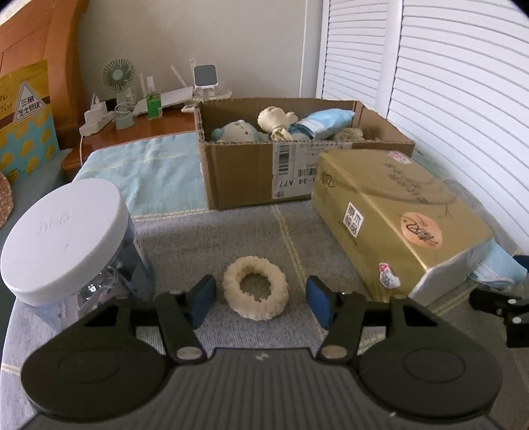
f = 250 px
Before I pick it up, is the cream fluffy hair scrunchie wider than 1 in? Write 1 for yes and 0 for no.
1
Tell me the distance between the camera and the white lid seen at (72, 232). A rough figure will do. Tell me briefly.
Roughly 4 in.
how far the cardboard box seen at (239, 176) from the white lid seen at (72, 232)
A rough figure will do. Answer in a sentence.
That's roughly 5 in.
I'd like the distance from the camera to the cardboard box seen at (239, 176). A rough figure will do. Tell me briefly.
8 in from the camera.
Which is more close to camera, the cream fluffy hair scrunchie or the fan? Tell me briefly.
The cream fluffy hair scrunchie, it seems.
